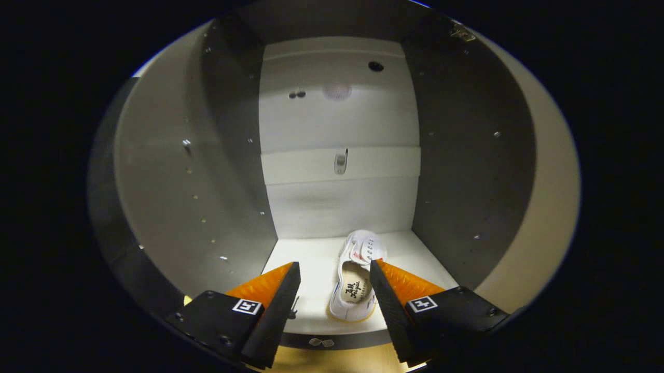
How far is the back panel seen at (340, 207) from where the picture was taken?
About 14.6 in
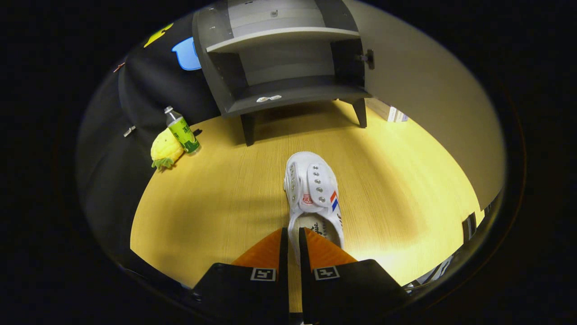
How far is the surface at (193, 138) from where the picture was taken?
About 14.9 in
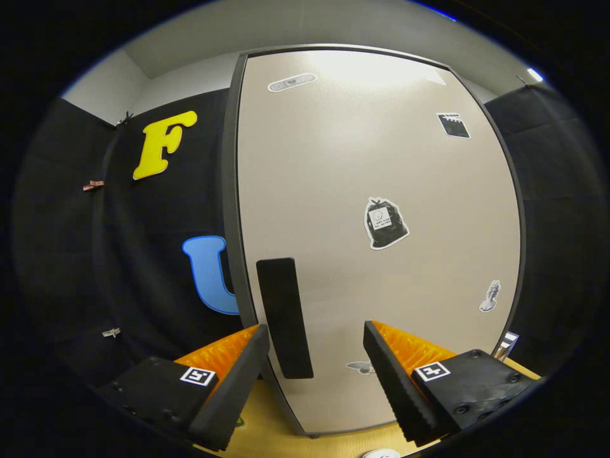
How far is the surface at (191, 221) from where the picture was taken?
About 23.7 in
